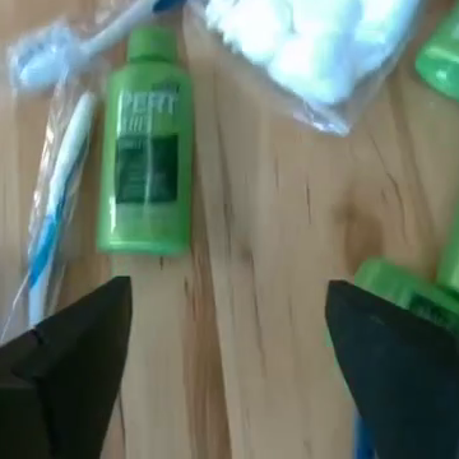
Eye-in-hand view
| delta to the toothbrush at pixel <58, 191> (gripper frame) | Left 0.07m, then up 0.01m, then forward 0.09m. |
